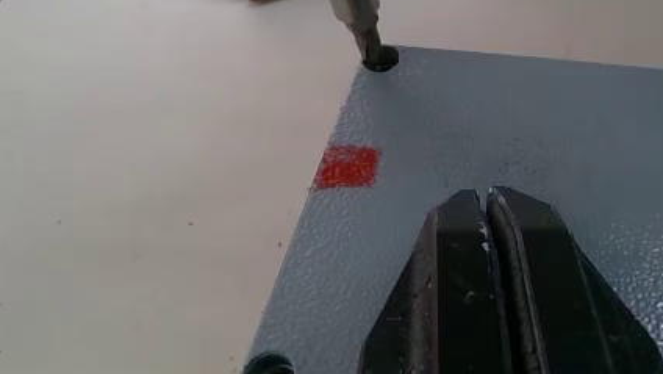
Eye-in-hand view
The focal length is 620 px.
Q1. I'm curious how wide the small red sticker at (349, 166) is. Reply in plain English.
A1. It measures about 0.011 m.

